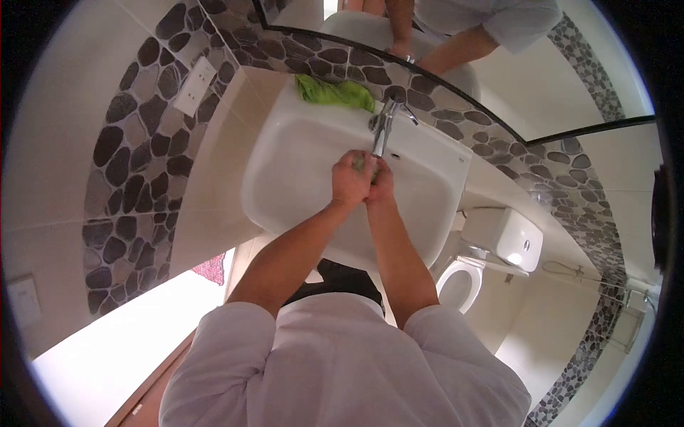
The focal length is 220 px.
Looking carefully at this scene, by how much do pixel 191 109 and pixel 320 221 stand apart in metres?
0.361

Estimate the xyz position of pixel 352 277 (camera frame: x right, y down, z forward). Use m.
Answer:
(0.078, 0.250, 0.882)

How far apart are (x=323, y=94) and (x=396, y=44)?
0.251 metres

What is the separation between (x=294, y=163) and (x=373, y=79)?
0.245 meters

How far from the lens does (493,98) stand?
4.300 ft

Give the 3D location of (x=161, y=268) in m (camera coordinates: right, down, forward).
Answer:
(-0.435, 0.131, 0.415)

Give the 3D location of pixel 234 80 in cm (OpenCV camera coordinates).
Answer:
(-25.9, -35.9, 44.9)

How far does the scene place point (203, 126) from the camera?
424 millimetres

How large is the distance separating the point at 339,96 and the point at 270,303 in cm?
42.1

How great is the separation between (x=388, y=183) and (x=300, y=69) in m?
0.312

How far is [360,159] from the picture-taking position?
41.2 cm

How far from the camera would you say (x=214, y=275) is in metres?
1.271

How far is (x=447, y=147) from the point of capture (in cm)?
46.2

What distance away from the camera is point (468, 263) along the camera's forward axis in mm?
1011

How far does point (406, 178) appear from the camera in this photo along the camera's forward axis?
1.629ft

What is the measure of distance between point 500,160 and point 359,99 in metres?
0.386

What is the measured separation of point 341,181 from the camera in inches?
16.24

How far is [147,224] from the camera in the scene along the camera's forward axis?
1.108ft
